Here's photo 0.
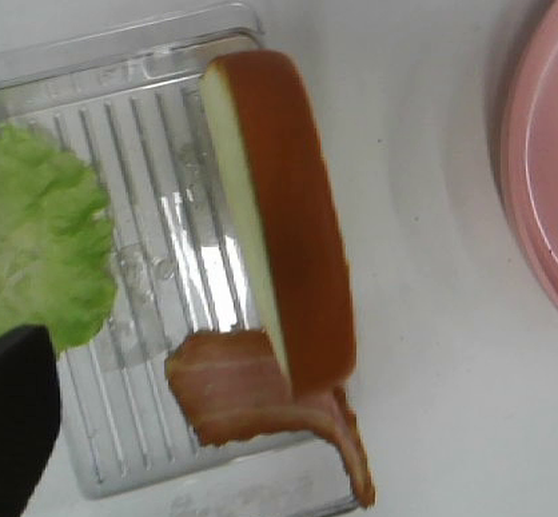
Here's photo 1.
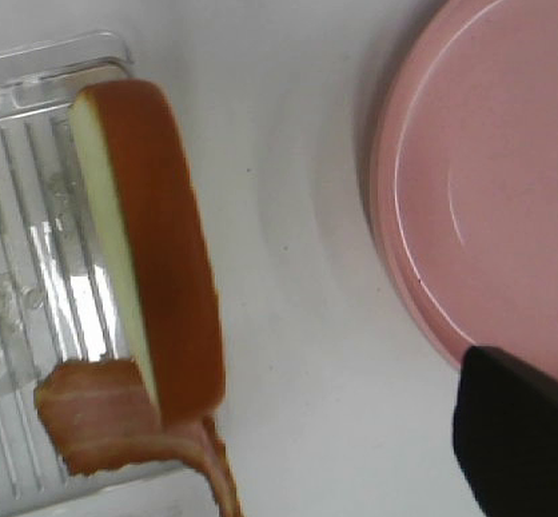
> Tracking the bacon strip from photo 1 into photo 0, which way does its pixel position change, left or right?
right
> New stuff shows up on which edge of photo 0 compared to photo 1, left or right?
left
